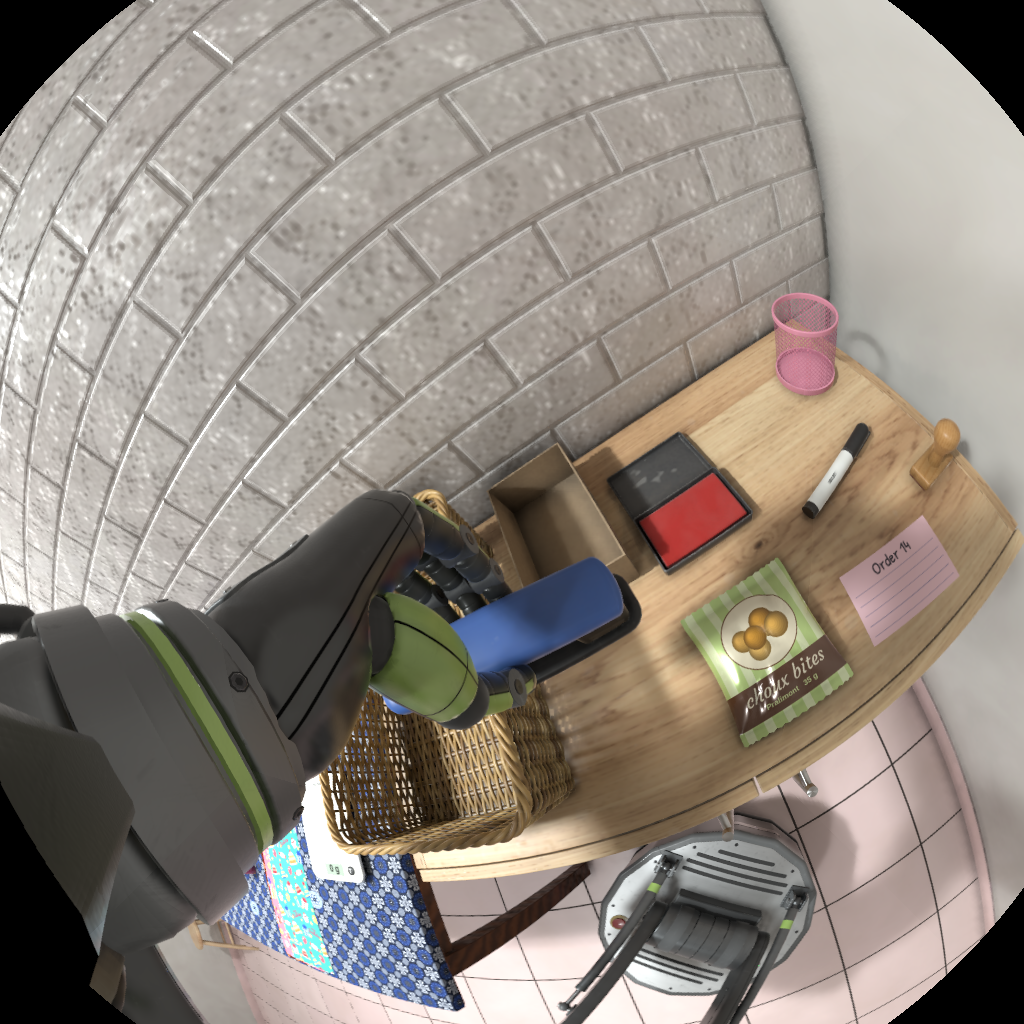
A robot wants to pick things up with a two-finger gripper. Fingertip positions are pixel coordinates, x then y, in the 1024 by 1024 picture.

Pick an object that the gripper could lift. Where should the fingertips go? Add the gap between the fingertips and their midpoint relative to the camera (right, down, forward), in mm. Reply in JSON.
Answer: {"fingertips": [[925, 427], [958, 462]], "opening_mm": 52, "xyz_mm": [421, -66, 197]}

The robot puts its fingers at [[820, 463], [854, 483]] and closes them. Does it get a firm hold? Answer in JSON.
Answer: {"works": true}

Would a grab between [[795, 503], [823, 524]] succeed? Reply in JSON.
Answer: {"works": false, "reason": "off_balance"}

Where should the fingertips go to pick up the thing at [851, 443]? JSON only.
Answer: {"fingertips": [[825, 461], [852, 480]]}

